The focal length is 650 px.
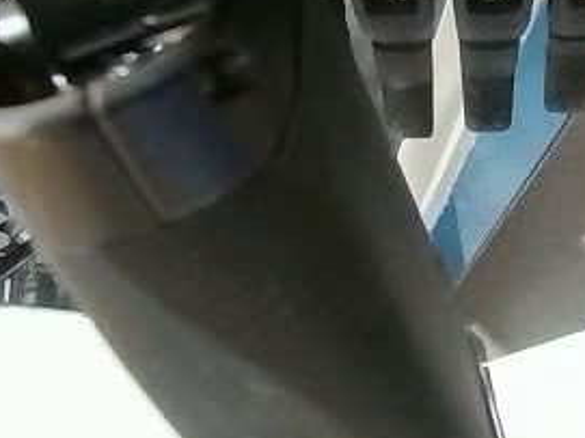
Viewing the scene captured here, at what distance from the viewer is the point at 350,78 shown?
0.194ft

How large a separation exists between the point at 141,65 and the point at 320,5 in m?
0.016

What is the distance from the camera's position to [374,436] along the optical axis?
0.069 meters

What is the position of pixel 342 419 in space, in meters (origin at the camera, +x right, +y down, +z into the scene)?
(0.005, 0.021, 0.068)

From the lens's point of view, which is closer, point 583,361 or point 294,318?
point 294,318

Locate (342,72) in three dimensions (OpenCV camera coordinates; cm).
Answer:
(0.4, -1.3, 5.8)

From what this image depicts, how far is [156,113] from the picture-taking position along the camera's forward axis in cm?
5.1

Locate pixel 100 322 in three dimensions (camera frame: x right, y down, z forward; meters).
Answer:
(-0.017, 0.010, 0.065)

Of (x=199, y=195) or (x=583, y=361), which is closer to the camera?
(x=199, y=195)

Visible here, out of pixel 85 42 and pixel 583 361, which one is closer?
pixel 85 42

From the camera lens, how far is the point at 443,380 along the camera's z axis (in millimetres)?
71

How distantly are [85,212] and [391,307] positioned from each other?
28 mm

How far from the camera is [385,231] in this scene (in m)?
0.062

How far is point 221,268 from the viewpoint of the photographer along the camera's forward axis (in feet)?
0.188

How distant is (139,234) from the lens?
5.6 cm

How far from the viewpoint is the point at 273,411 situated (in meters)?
0.067

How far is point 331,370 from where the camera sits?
6.4 cm

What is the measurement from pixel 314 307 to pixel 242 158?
16mm

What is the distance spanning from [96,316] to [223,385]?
1.3 centimetres
